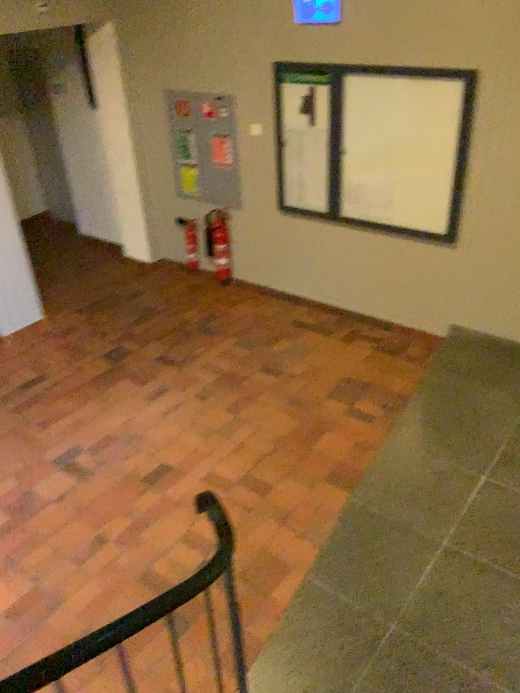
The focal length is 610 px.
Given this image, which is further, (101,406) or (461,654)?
(101,406)

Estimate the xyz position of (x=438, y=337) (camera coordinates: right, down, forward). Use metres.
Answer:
(1.38, -0.07, 4.77)

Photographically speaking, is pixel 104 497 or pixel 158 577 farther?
pixel 104 497

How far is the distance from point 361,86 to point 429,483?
272cm

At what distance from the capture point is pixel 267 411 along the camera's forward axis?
165 inches

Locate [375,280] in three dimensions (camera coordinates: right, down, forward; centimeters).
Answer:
(93, -53, 495)

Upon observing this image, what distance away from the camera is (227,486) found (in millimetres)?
3631

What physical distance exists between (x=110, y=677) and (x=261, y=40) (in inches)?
169

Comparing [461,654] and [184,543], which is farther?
[184,543]

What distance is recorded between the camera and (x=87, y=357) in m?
4.92

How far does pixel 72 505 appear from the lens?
3539mm

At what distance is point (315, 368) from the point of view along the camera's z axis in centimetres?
459

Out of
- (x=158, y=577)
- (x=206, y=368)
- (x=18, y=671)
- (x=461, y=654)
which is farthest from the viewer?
(x=206, y=368)

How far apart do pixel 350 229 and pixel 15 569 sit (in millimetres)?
3346

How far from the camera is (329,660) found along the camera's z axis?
253 cm

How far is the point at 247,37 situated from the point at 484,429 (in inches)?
133

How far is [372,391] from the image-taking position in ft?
14.2

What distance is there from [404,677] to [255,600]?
786mm

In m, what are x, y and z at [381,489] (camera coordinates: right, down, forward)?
(0.66, 0.77, 3.33)

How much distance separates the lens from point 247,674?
247cm

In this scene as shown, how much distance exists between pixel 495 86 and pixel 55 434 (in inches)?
140

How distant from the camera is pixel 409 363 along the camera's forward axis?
456 centimetres

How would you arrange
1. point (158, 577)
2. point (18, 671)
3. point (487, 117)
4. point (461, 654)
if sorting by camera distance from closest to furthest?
point (461, 654) < point (18, 671) < point (158, 577) < point (487, 117)
